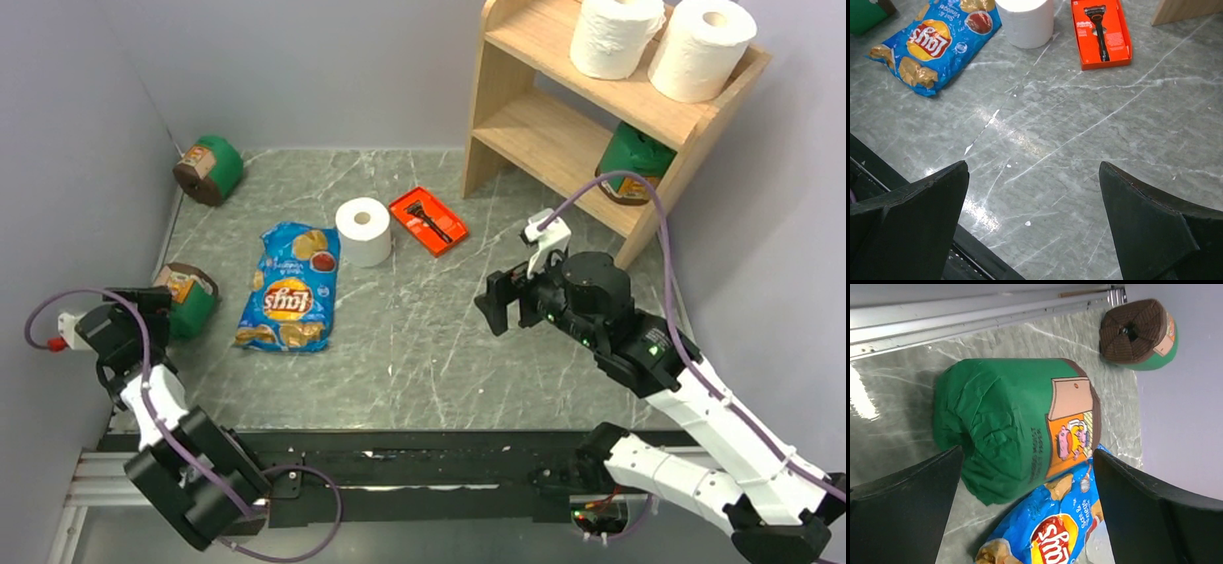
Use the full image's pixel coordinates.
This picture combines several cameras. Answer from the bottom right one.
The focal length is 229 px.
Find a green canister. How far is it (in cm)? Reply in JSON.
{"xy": [1007, 430], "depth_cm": 13.9}
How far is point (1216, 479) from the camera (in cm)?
58.4
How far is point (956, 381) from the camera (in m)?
0.155
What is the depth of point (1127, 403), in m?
0.556
